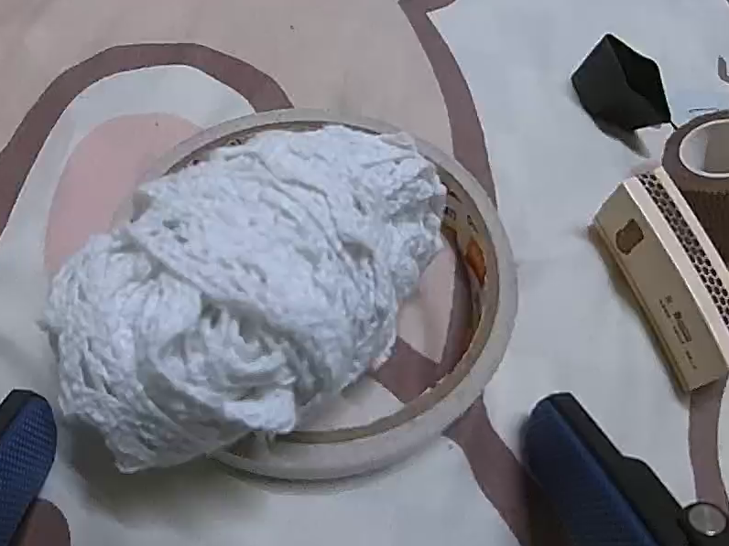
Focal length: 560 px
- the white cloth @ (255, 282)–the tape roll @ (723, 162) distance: 15 cm
